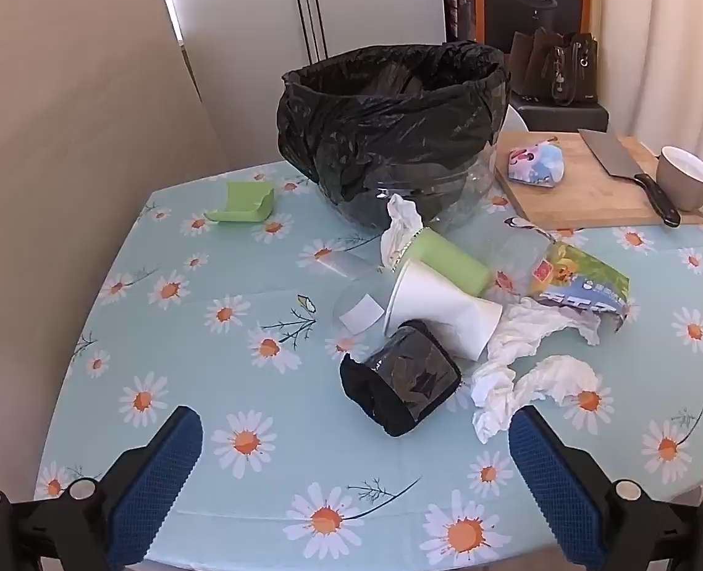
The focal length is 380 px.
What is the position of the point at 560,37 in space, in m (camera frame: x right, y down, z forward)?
(0.593, -0.723, 0.798)

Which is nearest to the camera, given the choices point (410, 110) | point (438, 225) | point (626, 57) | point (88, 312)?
point (410, 110)

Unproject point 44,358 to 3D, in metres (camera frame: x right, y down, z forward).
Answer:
(-0.396, 0.089, 0.367)

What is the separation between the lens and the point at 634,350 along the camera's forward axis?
11.79 inches

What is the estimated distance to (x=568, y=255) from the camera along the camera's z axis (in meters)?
0.358

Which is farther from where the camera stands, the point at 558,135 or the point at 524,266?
the point at 558,135

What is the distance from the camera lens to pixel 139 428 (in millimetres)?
317

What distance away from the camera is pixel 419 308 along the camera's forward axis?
30.5 cm

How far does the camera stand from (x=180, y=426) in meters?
0.092

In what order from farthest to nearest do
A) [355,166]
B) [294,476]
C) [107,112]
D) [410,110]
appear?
[107,112], [355,166], [410,110], [294,476]

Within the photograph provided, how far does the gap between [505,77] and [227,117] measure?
134.8 centimetres

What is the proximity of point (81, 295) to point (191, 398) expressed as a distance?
0.293 meters

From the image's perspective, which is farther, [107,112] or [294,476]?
[107,112]

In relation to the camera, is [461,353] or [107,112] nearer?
[461,353]

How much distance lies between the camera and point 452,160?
343 millimetres

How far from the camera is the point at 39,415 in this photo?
0.333 metres

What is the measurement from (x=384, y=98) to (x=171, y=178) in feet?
2.169

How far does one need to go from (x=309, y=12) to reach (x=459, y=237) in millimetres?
1198

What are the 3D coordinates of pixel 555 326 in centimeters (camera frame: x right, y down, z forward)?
(18.5, 3.5, 30.9)

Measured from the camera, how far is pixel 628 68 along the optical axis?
77.7cm

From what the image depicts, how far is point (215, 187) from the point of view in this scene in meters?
0.606

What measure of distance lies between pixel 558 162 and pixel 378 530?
486mm

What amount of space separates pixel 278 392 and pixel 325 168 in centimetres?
22.7
